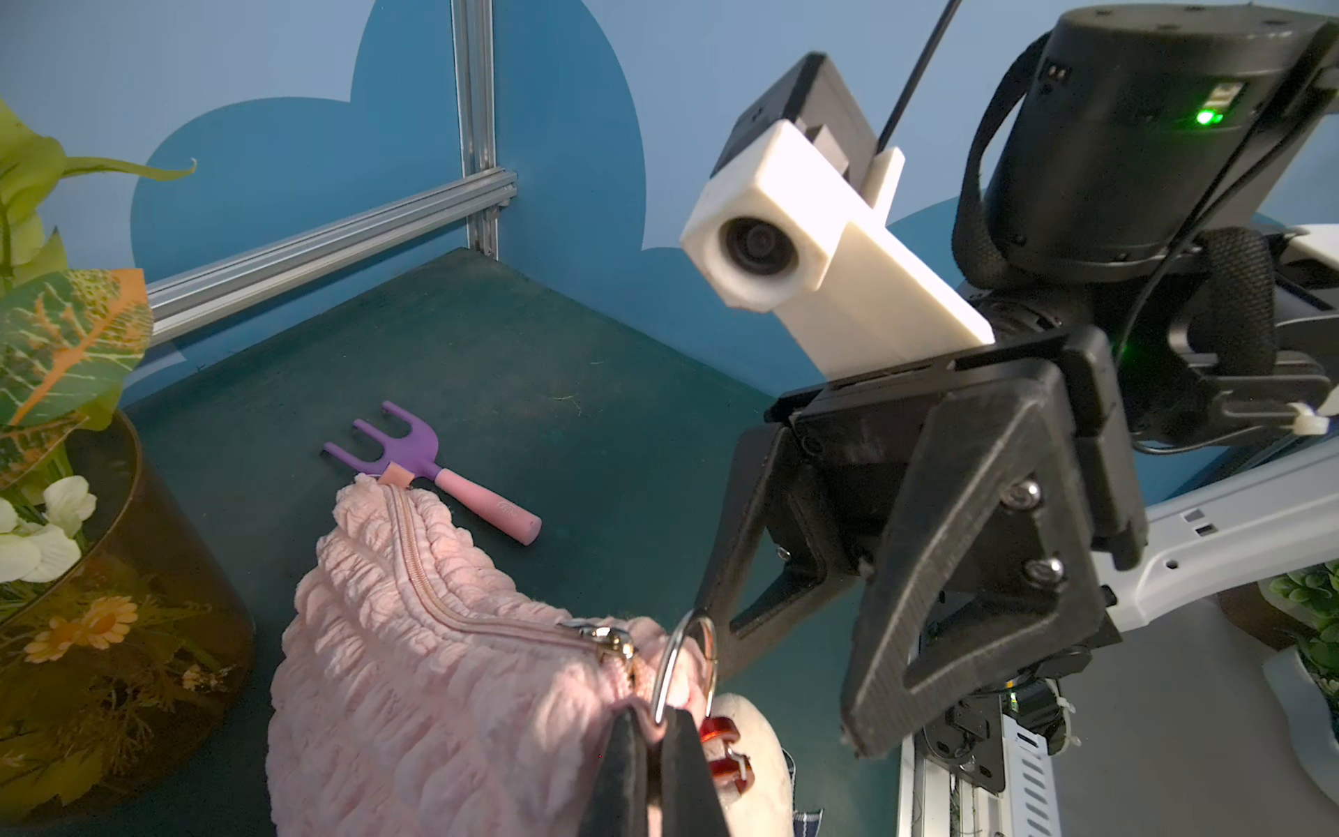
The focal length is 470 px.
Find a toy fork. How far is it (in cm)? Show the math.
Location: (411, 451)
Edges: (353, 424), (540, 527)
Apparent size = √((540 − 353)² + (527 − 424)²) = 213 px
True size ≈ 19.9 cm
Distance from the camera = focal length × true size / apparent size = 470 × 19.9 / 213 = 43.9 cm
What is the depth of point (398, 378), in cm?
49.0
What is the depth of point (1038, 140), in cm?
15.2
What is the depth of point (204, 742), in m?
0.275
